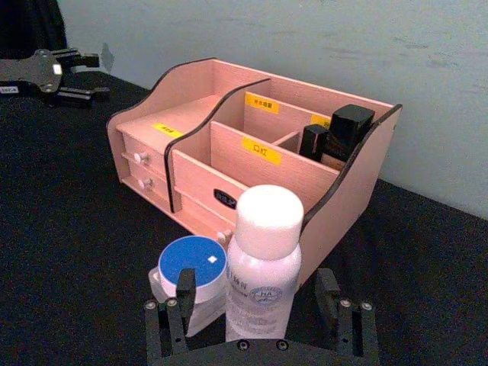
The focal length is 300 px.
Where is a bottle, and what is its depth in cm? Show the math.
Pixel: (262, 263)
Endpoints: (228, 261), (300, 265)
Apparent size = sqrt((300 - 228)**2 + (265 - 261)**2) = 72 px
Actual size ~ 4.1 cm
Distance = focal length * actual size / apparent size = 300 * 4.1 / 72 = 17.1 cm
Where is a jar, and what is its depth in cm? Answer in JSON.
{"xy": [193, 252], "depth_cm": 24.5}
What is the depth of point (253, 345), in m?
0.10
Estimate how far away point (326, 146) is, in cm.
27.7
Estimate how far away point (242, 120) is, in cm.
38.3
